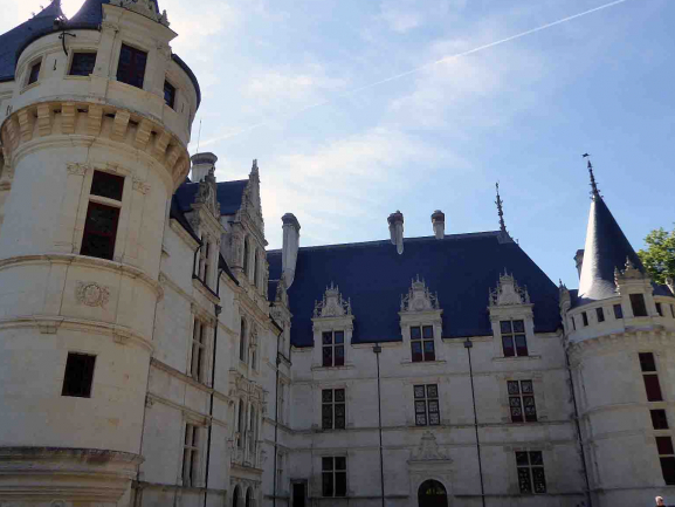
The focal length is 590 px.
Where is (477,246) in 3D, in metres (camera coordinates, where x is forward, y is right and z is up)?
(37.05, 8.83, 0.44)

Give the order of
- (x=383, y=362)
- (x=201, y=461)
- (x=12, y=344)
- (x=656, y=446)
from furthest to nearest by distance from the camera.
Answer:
(x=383, y=362) → (x=656, y=446) → (x=201, y=461) → (x=12, y=344)

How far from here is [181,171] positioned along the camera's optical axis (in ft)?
49.8

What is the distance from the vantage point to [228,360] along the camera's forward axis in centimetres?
2258

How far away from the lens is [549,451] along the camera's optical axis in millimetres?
29071

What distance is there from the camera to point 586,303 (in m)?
27.5

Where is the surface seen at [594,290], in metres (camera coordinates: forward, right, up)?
(27.65, 12.03, -1.75)

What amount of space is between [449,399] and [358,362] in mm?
5268

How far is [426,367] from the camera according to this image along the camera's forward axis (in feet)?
104

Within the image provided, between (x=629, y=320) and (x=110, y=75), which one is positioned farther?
(x=629, y=320)

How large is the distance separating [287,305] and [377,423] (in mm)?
8066

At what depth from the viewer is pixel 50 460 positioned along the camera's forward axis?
411 inches

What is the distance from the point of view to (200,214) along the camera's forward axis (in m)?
20.6

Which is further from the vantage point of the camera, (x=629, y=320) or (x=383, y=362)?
(x=383, y=362)

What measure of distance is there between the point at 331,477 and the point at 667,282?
19061mm

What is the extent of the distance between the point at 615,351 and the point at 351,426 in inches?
533

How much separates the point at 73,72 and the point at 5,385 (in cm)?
725

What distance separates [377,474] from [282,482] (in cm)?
486

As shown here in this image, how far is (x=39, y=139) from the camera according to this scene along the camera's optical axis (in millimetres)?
13183

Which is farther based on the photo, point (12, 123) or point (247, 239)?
point (247, 239)

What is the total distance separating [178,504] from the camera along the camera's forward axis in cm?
1701

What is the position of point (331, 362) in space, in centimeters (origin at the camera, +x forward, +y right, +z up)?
(3293, -34, -612)

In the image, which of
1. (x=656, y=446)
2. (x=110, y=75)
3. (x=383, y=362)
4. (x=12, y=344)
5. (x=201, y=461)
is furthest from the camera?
(x=383, y=362)
